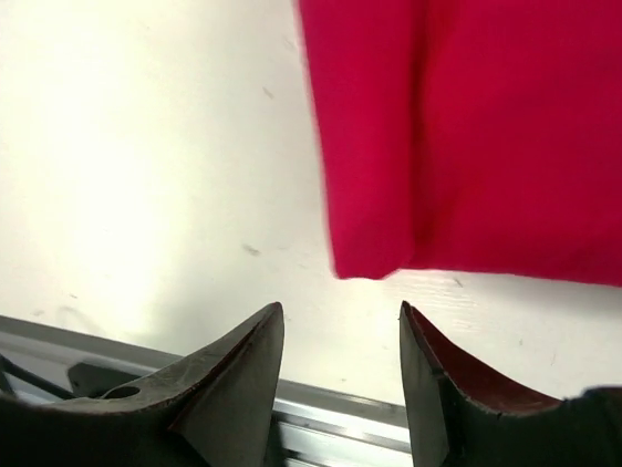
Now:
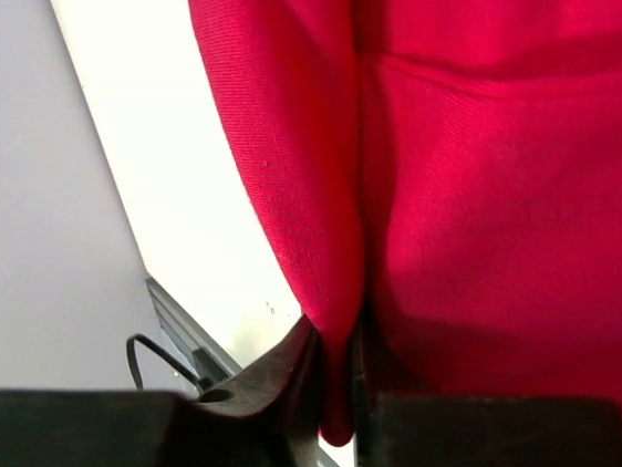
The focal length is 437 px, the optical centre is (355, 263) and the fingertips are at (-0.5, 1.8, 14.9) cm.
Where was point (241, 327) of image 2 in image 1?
[189, 298]
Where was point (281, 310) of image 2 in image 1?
[274, 249]
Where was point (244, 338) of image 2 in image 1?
[188, 315]
